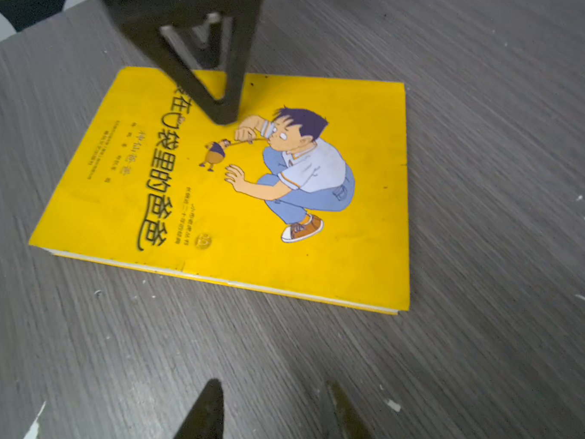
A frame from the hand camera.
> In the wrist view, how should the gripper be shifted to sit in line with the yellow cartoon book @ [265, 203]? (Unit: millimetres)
left: 4 millimeters; up: 23 millimeters
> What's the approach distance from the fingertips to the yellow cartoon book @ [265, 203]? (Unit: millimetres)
98 millimeters
